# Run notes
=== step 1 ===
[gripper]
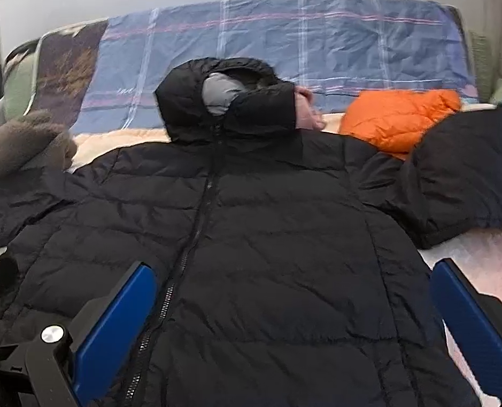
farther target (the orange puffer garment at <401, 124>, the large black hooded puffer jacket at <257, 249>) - The orange puffer garment.
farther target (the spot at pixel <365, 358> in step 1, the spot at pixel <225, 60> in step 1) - The spot at pixel <225, 60> in step 1.
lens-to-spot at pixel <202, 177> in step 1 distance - 46.2 cm.
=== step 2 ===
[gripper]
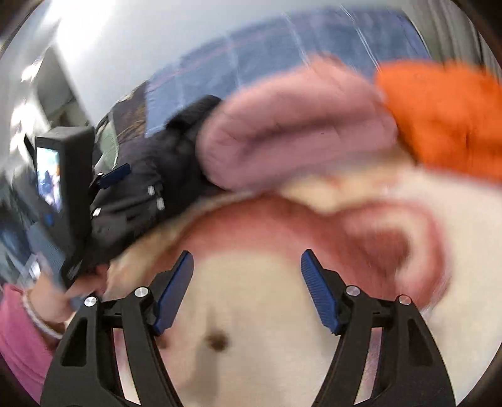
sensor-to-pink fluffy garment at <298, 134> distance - 17.7 cm.
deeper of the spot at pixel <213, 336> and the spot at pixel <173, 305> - The spot at pixel <213, 336>.
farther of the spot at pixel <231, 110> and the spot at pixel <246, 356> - The spot at pixel <231, 110>.
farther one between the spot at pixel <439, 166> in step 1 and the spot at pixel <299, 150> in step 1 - The spot at pixel <299, 150> in step 1.
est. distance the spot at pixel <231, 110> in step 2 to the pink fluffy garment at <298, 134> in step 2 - 7.0 cm.
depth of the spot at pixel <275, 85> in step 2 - 17.4 cm.
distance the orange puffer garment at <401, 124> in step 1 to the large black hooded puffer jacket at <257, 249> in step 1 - 30.3 cm.
